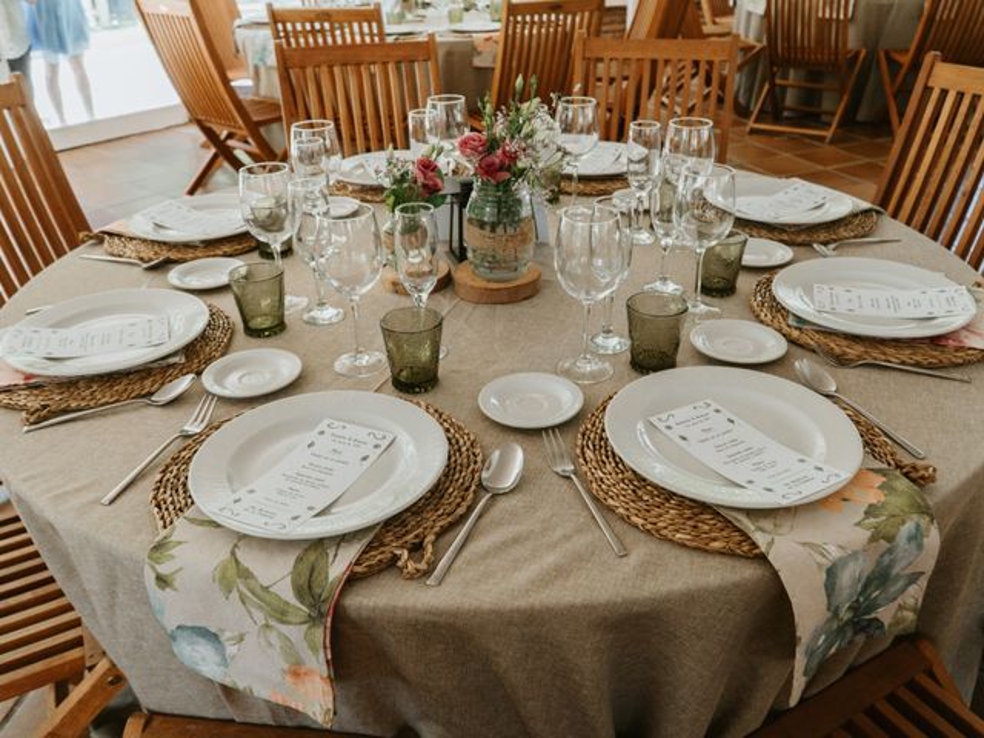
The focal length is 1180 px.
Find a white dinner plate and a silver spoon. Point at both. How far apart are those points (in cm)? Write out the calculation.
White dinner plate: pixel (749, 406), depth: about 127.8 cm
Silver spoon: pixel (151, 400), depth: about 133.3 cm
Gap in the image plane: about 66.1 cm
Depth gap = 133.3 - 127.8 = 5.5 cm
Total distance = sqrt(gap in the image plane^2 + depth gap^2) = sqrt(66.1^2 + 5.5^2) = 66.3 cm
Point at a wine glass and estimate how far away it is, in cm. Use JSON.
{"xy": [589, 275], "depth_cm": 135.3}
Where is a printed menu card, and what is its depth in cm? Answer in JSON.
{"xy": [744, 452], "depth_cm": 119.4}
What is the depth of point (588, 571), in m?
1.080
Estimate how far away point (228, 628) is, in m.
1.100
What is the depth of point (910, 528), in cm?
111.3
